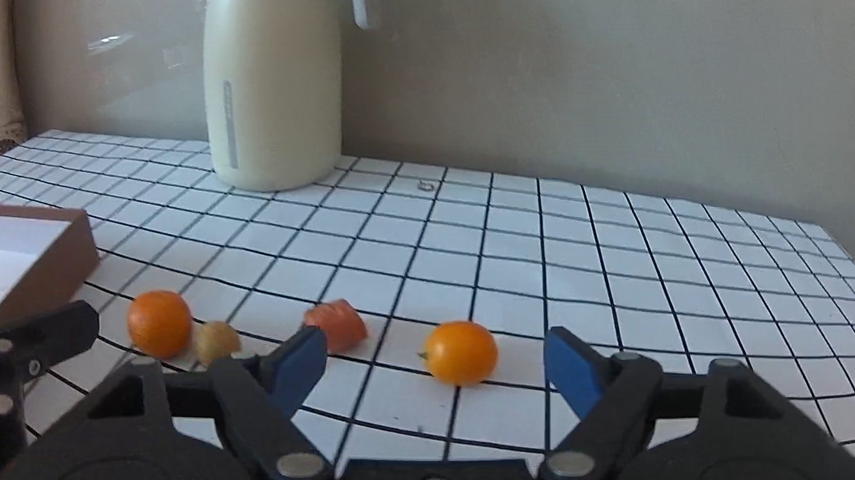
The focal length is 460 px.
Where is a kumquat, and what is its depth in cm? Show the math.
Location: (459, 352)
Endpoints: (424, 340), (496, 367)
Size in the image = sqrt((496 - 424)**2 + (367 - 340)**2) = 77 px
Physical size ~ 3.8 cm
Distance from the camera = focal length * physical size / size in the image = 460 * 3.8 / 77 = 22.7 cm
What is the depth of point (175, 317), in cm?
21.3
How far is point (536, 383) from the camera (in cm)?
23.0
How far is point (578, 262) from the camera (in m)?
0.335
